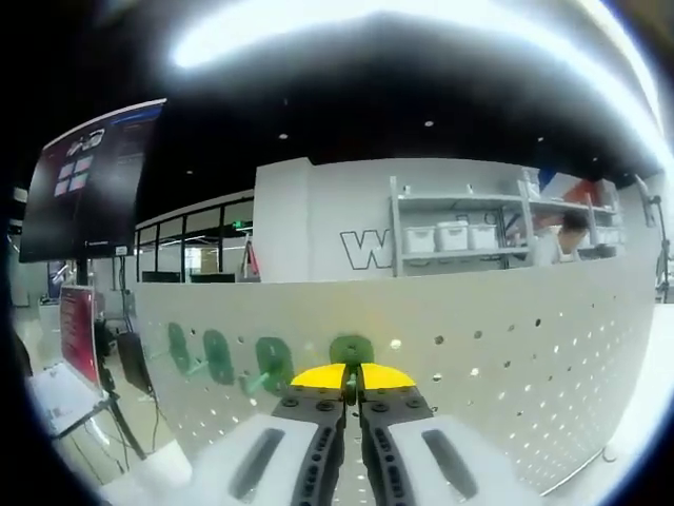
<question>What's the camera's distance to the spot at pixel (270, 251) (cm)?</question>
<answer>around 261.2 centimeters</answer>
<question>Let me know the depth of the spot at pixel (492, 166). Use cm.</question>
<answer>around 250.6 centimeters</answer>
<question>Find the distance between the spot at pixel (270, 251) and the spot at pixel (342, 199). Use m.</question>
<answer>around 1.108 meters</answer>
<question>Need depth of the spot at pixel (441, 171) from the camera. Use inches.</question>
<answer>around 102.4 inches</answer>
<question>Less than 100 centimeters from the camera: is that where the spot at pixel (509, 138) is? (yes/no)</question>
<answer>no</answer>
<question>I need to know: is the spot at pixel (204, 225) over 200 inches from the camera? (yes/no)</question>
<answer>no</answer>
